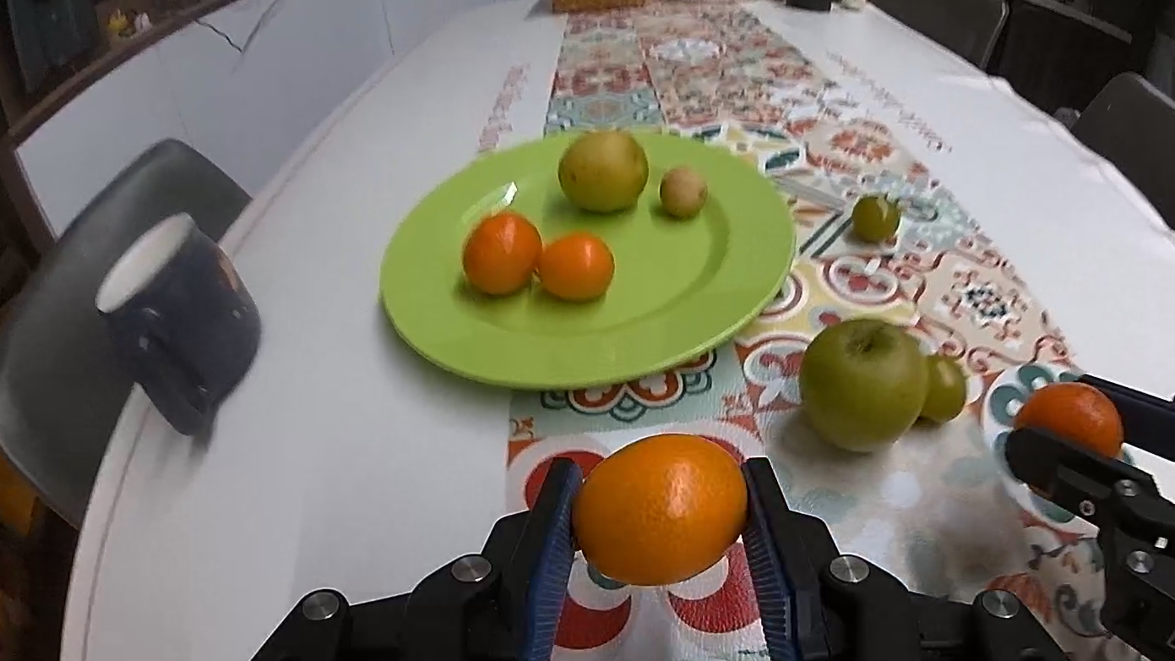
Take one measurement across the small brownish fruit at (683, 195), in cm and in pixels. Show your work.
Actual size ≈ 3.0 cm
Opposite edges: (683, 166), (683, 220)
Size in the image = 220 - 166 = 54 px
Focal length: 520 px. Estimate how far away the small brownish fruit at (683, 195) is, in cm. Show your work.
Depth = focal length × actual size / size in the image = 520 × 3.0 / 54 = 28.9 cm
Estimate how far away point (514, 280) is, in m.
0.233
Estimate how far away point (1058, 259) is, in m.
0.274
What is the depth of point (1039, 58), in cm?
145.7
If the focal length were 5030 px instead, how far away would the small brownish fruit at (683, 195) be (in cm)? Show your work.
Depth = focal length × actual size / size in the image = 5030 × 3.0 / 54 = 279.4 cm
